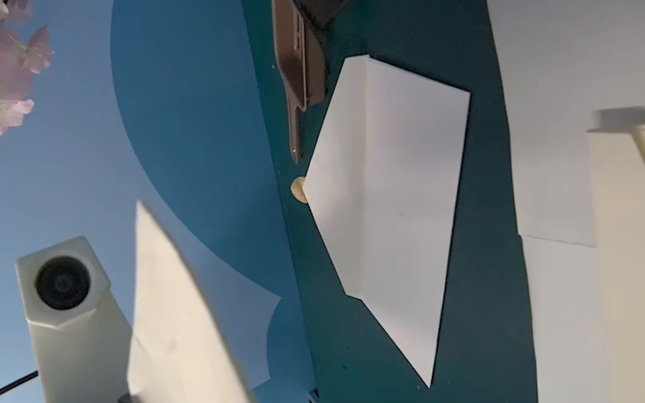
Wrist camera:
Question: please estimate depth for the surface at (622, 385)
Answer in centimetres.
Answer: around 21.3 cm

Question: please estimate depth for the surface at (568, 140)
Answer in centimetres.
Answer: around 21.7 cm

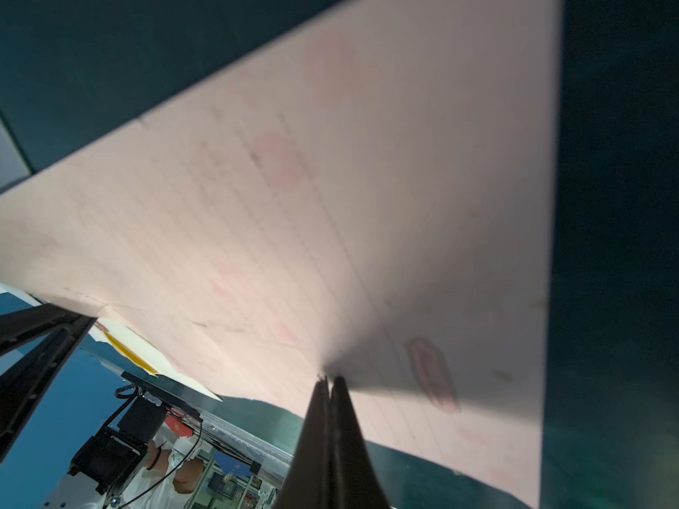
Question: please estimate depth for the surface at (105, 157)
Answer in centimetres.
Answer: around 5.7 cm

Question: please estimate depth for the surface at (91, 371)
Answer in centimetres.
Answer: around 70.2 cm

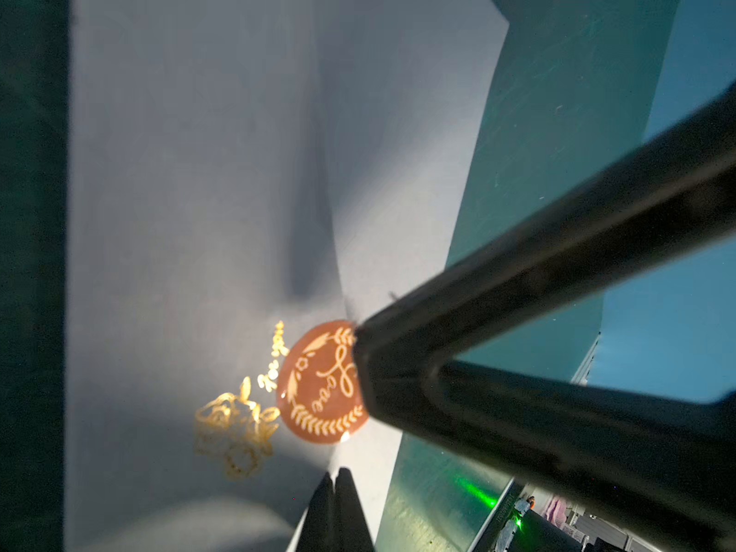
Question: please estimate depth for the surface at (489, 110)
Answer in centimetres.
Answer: around 11.9 cm

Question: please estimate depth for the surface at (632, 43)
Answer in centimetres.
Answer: around 22.7 cm

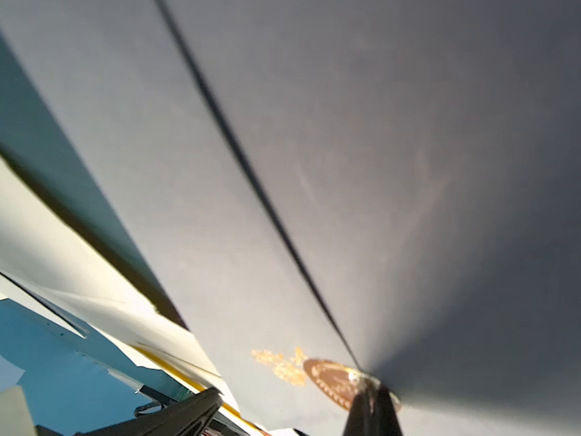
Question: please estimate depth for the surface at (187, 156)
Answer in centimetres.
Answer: around 5.7 cm

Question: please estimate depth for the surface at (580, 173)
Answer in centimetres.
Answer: around 2.7 cm

